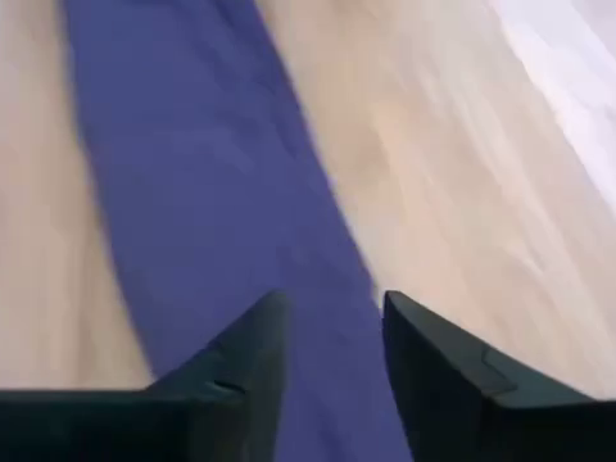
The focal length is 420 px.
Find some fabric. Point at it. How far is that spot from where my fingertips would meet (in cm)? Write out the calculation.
Where the fingertips would meet: at (338, 303), depth ≈ 10.9 cm
Fabric: at (226, 225), depth ≈ 21.1 cm
Forward = object depth − fingertip depth = 21.1 − 10.9 = 10.2 cm
Right of the fingertips ≈ -4.7 cm
Down from the fingertips ≈ -2.2 cm
Total distance = √(forward² + right² + down²) = √(10.2² + (-4.7)² + (-2.2)²) = 11.4 cm
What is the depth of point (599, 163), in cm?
27.7
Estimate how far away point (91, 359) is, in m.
0.17
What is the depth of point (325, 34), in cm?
29.3
